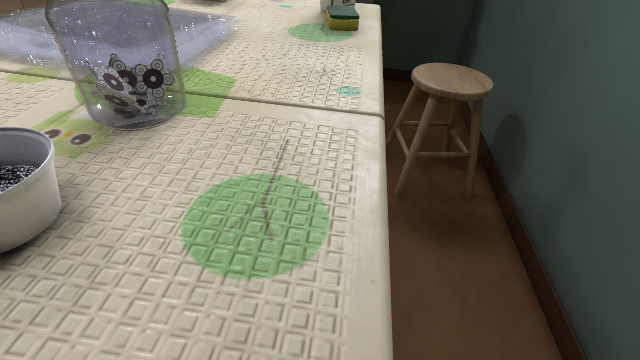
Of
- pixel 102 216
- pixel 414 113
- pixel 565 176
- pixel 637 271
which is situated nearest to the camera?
pixel 102 216

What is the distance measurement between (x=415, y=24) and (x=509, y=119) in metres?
1.03

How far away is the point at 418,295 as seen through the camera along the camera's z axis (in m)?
1.04

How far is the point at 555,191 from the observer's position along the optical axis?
1.04 metres

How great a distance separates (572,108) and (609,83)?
0.14 m

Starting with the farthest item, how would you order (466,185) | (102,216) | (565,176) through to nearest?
(466,185)
(565,176)
(102,216)

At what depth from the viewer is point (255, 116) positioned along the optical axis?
43.1 centimetres

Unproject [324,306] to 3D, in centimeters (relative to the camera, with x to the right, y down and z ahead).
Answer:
(0.3, 8.6, 23.1)

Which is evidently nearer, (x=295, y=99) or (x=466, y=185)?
(x=295, y=99)

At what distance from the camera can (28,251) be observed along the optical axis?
0.25m

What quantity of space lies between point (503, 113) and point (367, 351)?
1.53 metres

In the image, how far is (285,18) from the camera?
81.0 centimetres

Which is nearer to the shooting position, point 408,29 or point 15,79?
point 15,79

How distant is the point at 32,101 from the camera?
1.418 feet

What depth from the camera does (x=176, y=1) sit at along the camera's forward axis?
2.910ft

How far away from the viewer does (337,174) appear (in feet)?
1.14

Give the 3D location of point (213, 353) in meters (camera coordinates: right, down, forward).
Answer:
(-0.064, 0.104, 0.203)

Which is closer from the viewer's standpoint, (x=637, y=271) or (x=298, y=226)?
(x=298, y=226)

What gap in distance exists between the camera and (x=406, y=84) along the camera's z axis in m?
2.31

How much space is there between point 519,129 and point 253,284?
4.517 ft

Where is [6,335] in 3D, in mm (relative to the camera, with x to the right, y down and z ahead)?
(-190, 94, 205)

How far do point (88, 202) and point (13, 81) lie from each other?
328mm

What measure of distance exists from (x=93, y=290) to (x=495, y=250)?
49.14 inches
